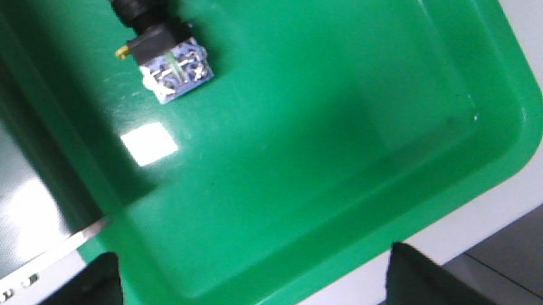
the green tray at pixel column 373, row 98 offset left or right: right: 7.0 centimetres
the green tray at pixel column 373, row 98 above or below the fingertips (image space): above
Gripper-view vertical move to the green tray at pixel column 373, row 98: up
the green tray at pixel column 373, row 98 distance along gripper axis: 17.1 centimetres
